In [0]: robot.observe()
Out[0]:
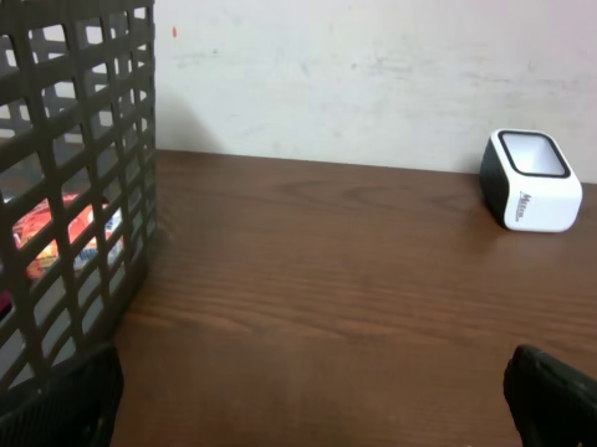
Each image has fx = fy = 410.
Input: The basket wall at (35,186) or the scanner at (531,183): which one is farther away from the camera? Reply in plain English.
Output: Of the basket wall at (35,186) and the scanner at (531,183), the one with the larger depth is the scanner.
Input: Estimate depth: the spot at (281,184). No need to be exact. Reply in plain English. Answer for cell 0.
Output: The z-distance from the camera to the spot at (281,184) is 549 mm.
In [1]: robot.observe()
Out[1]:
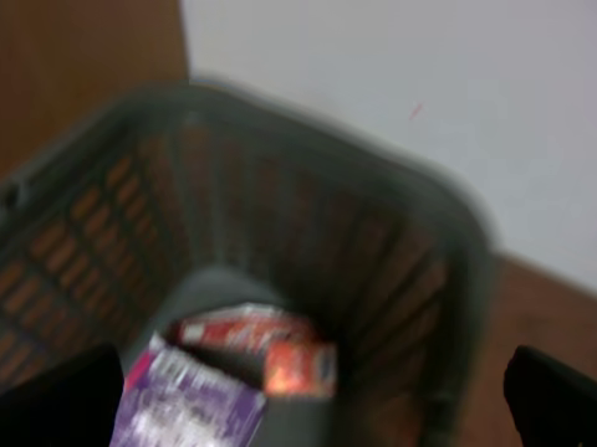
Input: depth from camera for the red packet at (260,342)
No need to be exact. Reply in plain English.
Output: The distance from the camera to the red packet at (260,342) is 448 mm.
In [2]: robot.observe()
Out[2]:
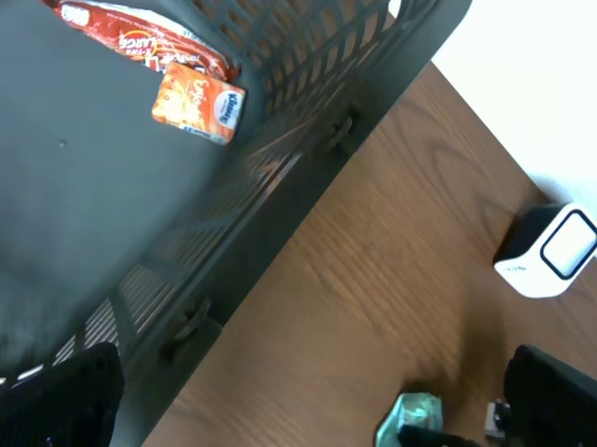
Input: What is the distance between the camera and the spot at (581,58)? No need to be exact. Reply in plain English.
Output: In camera coordinates, the spot at (581,58) has a depth of 447 mm.
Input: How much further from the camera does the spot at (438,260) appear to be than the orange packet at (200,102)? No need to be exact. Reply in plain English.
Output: Subtracting the depth of the orange packet at (200,102) from that of the spot at (438,260) gives 170 mm.
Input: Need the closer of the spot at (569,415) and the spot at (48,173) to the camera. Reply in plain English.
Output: Of the spot at (569,415) and the spot at (48,173), the shallower in depth is the spot at (569,415).
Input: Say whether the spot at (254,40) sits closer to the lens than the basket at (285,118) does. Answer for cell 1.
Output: no
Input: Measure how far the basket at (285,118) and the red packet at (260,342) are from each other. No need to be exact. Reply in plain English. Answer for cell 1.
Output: The estimated distance from the red packet at (260,342) to the basket at (285,118) is 257 mm.
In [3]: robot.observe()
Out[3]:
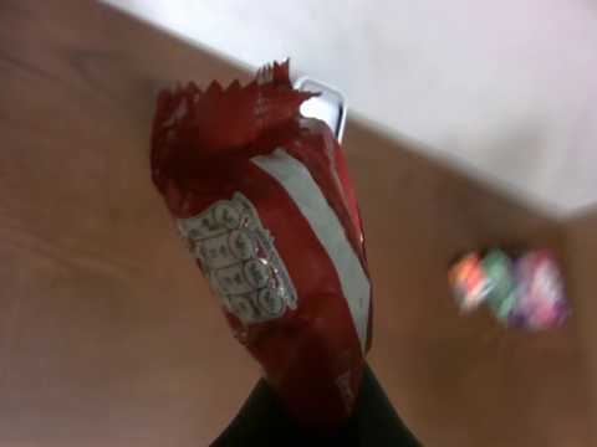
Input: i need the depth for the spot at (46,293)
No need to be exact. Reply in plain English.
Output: The distance from the camera to the spot at (46,293) comes out to 410 mm.
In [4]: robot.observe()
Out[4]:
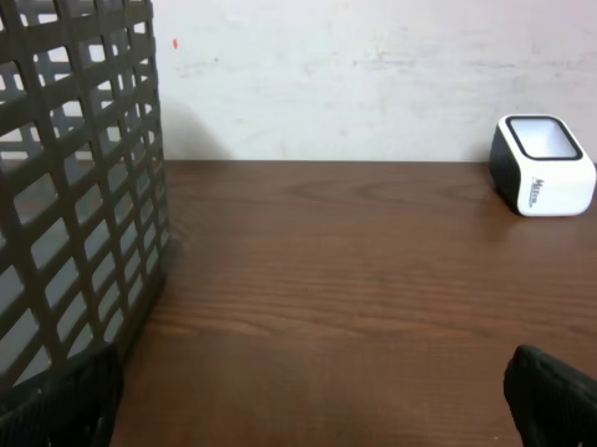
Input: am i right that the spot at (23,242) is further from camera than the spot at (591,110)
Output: no
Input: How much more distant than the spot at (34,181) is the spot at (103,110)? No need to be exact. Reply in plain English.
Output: How much farther the spot at (103,110) is than the spot at (34,181) from the camera: 52 mm.
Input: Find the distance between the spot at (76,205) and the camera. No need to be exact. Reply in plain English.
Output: By my estimate, the spot at (76,205) is 207 mm from the camera.
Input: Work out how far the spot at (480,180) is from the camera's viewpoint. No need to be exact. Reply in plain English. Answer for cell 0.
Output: The z-distance from the camera to the spot at (480,180) is 551 mm.
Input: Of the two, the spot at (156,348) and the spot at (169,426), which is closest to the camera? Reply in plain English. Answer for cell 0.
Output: Weighing the spot at (156,348) against the spot at (169,426) for camera distance, the nearer is the spot at (169,426).
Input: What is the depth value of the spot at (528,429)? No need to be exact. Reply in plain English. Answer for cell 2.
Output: The spot at (528,429) sits 84 mm from the camera.
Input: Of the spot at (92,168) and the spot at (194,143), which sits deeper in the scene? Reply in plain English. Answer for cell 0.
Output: From the camera's viewpoint, the farther of the spot at (92,168) and the spot at (194,143) is the spot at (194,143).
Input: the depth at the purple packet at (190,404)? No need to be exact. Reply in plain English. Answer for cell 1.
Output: Along the camera's viewing axis, the purple packet at (190,404) is 365 mm out.
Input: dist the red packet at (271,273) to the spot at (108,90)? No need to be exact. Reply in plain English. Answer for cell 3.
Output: The red packet at (271,273) and the spot at (108,90) are 524 mm apart.
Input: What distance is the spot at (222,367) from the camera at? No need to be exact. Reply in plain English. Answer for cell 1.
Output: From the lens, the spot at (222,367) is about 438 mm away.
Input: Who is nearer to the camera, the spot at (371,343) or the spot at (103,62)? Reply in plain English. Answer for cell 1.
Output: The spot at (371,343) and the spot at (103,62) differ in depth, and the closer of them is the spot at (371,343).
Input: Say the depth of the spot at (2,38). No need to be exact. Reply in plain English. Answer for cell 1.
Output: The image puts the spot at (2,38) at a depth of 393 mm.
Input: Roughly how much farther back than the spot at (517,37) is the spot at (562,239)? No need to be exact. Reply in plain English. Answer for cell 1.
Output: Along the depth axis, the spot at (562,239) lies beyond the spot at (517,37) by 145 mm.
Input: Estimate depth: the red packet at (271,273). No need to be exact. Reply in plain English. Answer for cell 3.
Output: The camera is separated from the red packet at (271,273) by 66 mm.
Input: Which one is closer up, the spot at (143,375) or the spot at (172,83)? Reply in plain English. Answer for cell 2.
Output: Comparing the spot at (143,375) and the spot at (172,83), the smaller distance from the camera belongs to the spot at (143,375).
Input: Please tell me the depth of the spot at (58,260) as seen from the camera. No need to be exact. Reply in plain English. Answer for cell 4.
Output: In camera coordinates, the spot at (58,260) has a depth of 190 mm.
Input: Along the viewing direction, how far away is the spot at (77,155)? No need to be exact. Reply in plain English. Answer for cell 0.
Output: The depth of the spot at (77,155) is 206 mm.
